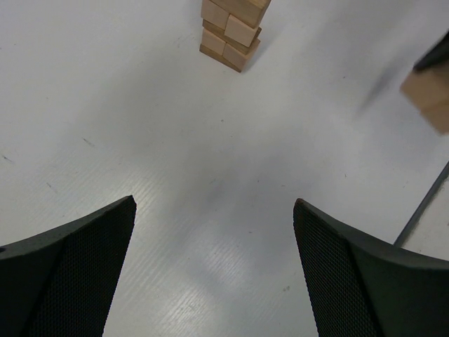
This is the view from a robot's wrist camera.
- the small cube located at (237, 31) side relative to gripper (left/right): right
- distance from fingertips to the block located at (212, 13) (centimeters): 21.5
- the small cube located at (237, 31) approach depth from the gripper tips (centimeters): 20.4
